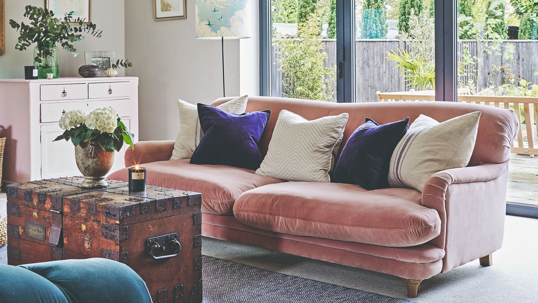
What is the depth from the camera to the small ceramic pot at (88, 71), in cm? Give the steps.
Edge pixels: (78, 71), (99, 70)
True size across the line of sight ≈ 21.5 cm
Size in the image = √((99 - 78)² + (71 - 70)²) = 21 px
Focal length ≈ 570 px
Distance from the camera = focal length × true size / size in the image = 570 × 21.5 / 21 = 583.6 cm
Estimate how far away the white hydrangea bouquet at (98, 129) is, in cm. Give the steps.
Edge pixels: (58, 123), (133, 135)
True size across the line of sight ≈ 34.3 cm
Size in the image = √((133 - 58)² + (135 - 123)²) = 76 px
Distance from the camera = focal length × true size / size in the image = 570 × 34.3 / 76 = 257.2 cm
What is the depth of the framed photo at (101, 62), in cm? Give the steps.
Edge pixels: (84, 58), (117, 58)
True size across the line of sight ≈ 33.7 cm
Size in the image = 117 - 84 = 33 px
Distance from the camera = focal length × true size / size in the image = 570 × 33.7 / 33 = 582.1 cm
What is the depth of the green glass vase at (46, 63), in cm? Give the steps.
Edge pixels: (55, 46), (55, 78)
True size across the line of sight ≈ 29.6 cm
Size in the image = 78 - 46 = 32 px
Distance from the camera = focal length × true size / size in the image = 570 × 29.6 / 32 = 527.2 cm
